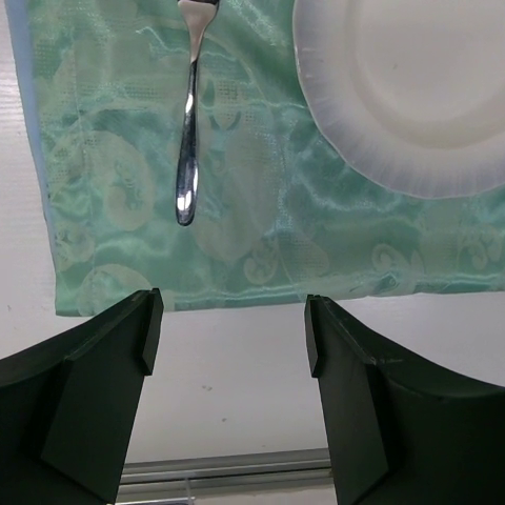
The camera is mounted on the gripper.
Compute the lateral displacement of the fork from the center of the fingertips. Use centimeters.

Left by 3.7 cm

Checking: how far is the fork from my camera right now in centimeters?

About 29.0 cm

